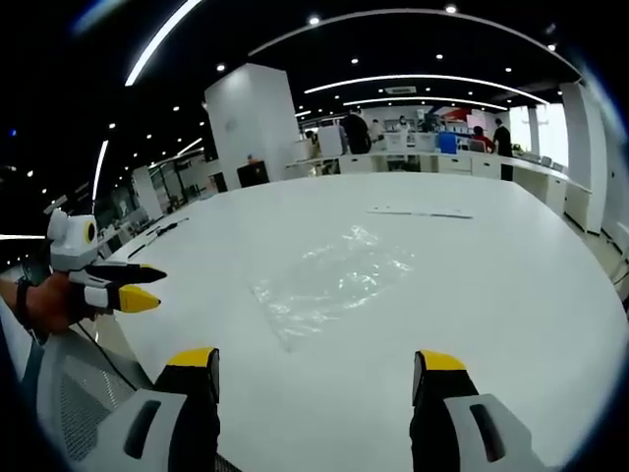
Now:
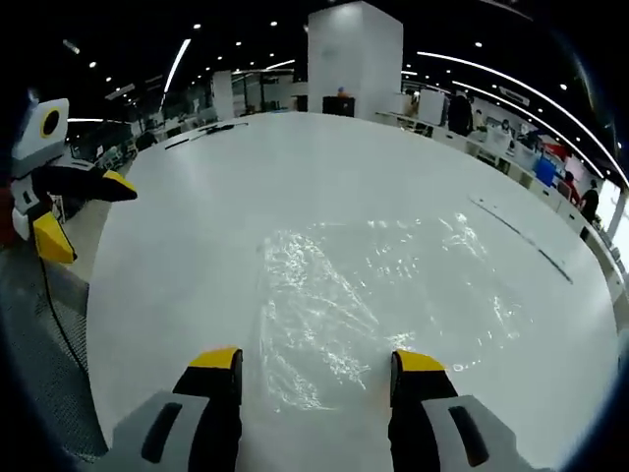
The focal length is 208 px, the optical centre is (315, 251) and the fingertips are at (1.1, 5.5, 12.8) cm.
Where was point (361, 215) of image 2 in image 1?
[298, 254]
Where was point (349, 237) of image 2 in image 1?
[296, 268]
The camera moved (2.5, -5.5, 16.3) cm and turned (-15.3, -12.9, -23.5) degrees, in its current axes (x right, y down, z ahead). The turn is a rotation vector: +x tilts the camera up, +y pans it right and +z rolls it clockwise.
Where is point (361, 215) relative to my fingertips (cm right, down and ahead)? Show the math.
In image 1: (298, 254)
Lens distortion: small
Corrected for the turn = (298, 254) rotated by (15.3, 12.9, 23.5) degrees = (356, 201)
Disparity in y = 201 - 215 = -14 px
Pixels from centre = 201 - 251 = -50 px
Depth = (focal length * move down - pixels from centre * move ahead) / disparity = (208 * (-5.5) - (-50) * 16.3) / (-14) = (-1144 - (-815)) / (-14) = -329 / (-14) = 23.5 cm
Right of the camera = (x - centre x) * depth / focal length = (361 - 315) * 23.5 / 208 = 5.2 cm
Down from the camera = (y - centre y) * depth / focal length = (215 - 251) * 23.5 / 208 = -4.1 cm
From the fingertips = (right, down, depth) - fingertips = (5.2, -4.1, 23.5) - (1.1, 5.5, 12.8) = (4.1, -9.6, 10.7) cm
Between the fingers? no
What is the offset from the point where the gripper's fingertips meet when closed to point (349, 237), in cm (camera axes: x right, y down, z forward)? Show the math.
In image 1: (296, 268)
Lens distortion: too large to triangulate
Depth by eye ~ 20.7 cm
Right of the camera = (x - centre x) * depth / focal length = (349 - 315) * 20.7 / 208 = 3.4 cm
Down from the camera = (y - centre y) * depth / focal length = (237 - 251) * 20.7 / 208 = -1.4 cm
From the fingertips = (right, down, depth) - fingertips = (3.4, -1.4, 20.7) - (1.1, 5.5, 12.8) = (2.3, -6.9, 7.9) cm
Between the fingers? no
